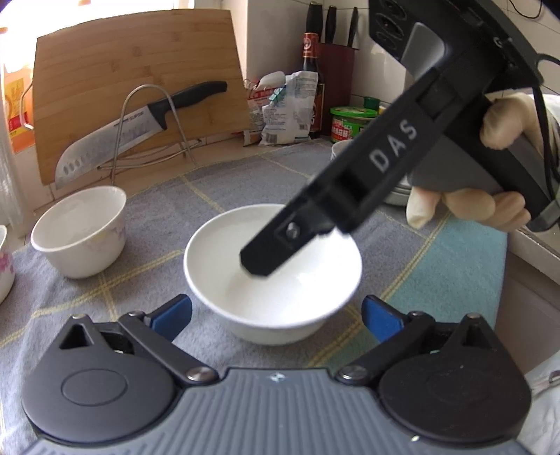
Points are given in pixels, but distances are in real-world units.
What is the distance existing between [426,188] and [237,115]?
14.18 inches

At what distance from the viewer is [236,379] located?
5.5cm

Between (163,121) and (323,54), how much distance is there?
0.380m

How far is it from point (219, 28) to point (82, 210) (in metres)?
0.374

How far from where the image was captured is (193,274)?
14.1cm

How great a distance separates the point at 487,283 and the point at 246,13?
24.56 inches

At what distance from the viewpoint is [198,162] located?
420mm

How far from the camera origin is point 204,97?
346 mm

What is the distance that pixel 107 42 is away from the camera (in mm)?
247

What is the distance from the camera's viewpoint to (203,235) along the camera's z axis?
166mm

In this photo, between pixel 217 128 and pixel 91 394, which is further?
pixel 217 128

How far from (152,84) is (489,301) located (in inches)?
18.75

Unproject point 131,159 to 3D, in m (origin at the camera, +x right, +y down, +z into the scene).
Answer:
(-0.257, -0.133, 0.395)

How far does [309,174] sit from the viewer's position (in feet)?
1.260

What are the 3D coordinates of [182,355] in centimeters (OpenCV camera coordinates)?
(-2.8, 3.6, 6.8)

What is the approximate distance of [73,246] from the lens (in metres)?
0.156

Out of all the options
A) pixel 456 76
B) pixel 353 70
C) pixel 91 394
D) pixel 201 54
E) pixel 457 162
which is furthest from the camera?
pixel 353 70

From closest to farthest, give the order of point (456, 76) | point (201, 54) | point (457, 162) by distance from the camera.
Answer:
point (456, 76) → point (457, 162) → point (201, 54)

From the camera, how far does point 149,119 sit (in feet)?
1.026

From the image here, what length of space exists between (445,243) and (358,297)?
0.149 m

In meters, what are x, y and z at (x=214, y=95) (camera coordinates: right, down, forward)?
(-0.100, -0.225, 0.370)

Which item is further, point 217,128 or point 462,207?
point 217,128
